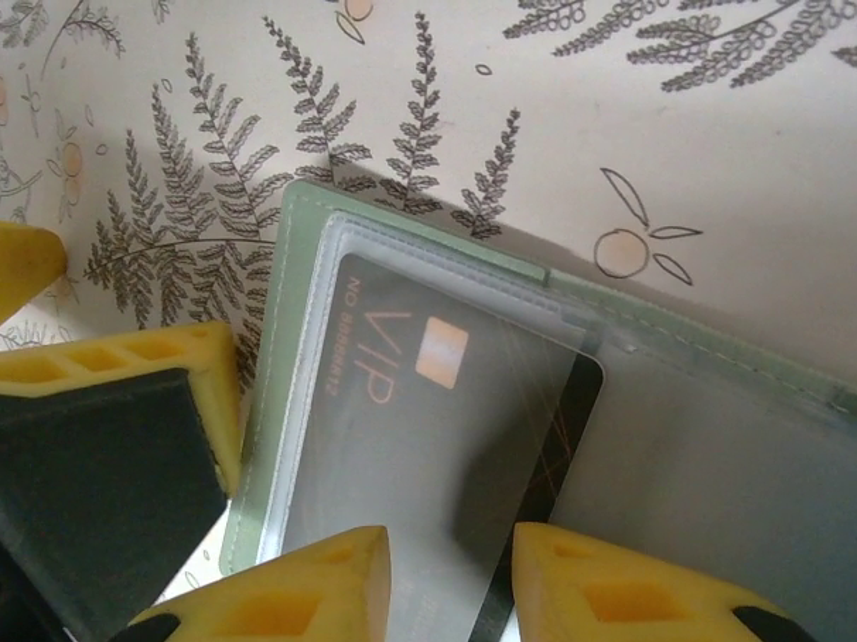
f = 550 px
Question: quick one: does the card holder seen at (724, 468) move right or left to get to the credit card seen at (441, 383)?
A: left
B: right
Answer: A

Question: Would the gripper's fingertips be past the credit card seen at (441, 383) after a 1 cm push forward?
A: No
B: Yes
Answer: A

